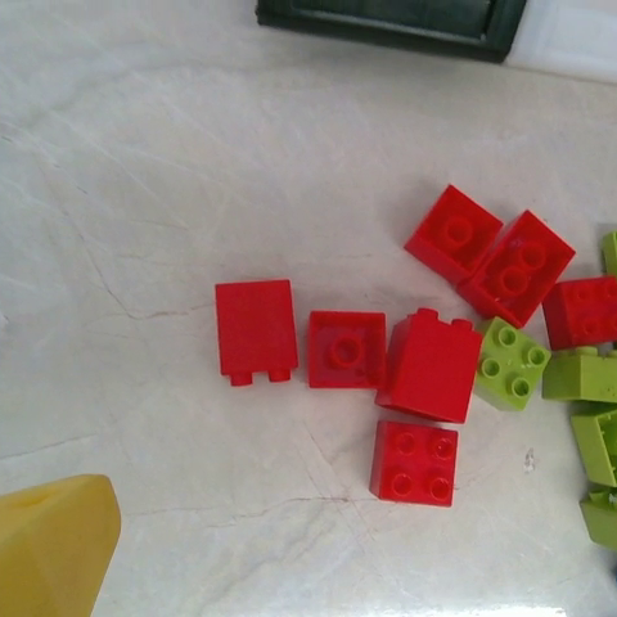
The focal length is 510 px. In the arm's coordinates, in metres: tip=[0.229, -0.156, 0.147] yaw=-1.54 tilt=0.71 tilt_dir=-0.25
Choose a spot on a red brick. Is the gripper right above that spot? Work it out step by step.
Red brick: pixel (414, 460)
Going straight down, the gripper lands at: (296, 457)
Gap right in the picture ≈ 0.046 m
Gap up in the picture ≈ 0.000 m
Picture right, in the arm's axes = (cos(yaw), sin(yaw)) = (cos(-1.54), sin(-1.54)) = (0.031, -1.000)
Picture up, in the arm's axes = (-sin(yaw), cos(yaw)) = (1.000, 0.031)
Move = gap right × picture right + gap up × picture up = 0.046 × (0.031, -1.000) + 0.000 × (1.000, 0.031) = (0.001, -0.046) m
New position = tip + move = (0.229, -0.156) + (0.001, -0.046) = (0.230, -0.202) m
Distance to move = √(0.001² + (-0.046)²) = 0.046 m
Lined up (within 0.02 m)? 0.046 ≥ 0.02, so no
